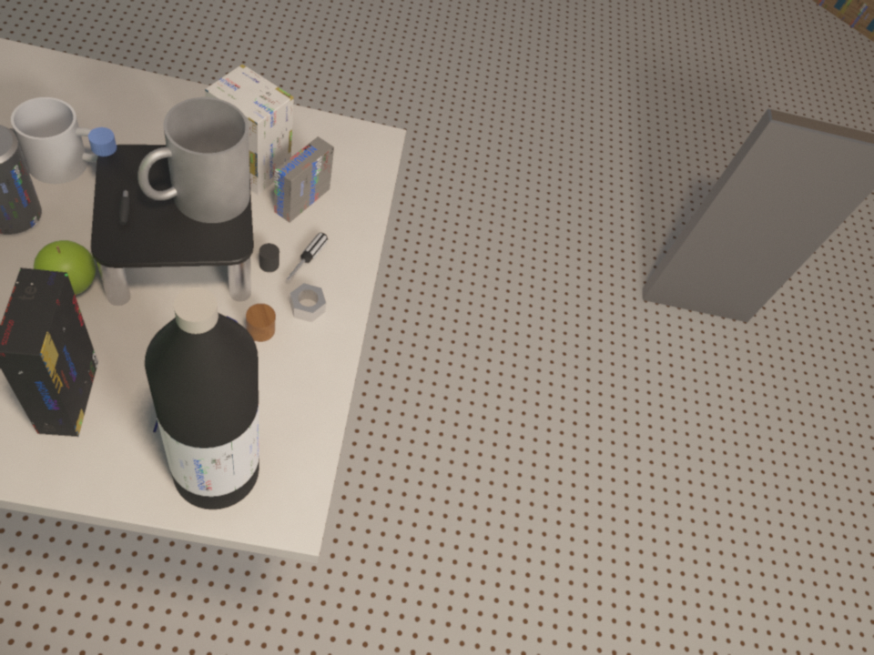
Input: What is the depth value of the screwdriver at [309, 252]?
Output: 0.977 metres.
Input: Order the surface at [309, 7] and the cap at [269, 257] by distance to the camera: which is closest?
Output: The cap at [269, 257].
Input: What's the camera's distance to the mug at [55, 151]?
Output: 0.938 metres.
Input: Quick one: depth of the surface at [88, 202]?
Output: 0.974 metres.
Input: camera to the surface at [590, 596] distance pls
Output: 1.801 metres.
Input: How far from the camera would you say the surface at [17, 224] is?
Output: 0.914 metres.
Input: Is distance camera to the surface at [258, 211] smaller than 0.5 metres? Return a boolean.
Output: False
